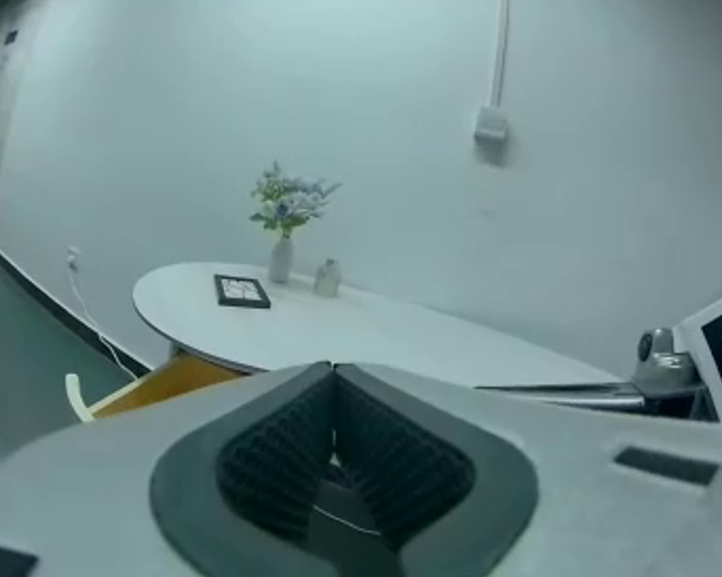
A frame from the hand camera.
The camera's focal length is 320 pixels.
Point (298, 157) appears at a camera distance of 96.4 centimetres.
Measured point to point, point (159, 142) and point (273, 104) are 54.2 centimetres apart.
The distance between the lens and point (440, 1) is 77.4 centimetres.
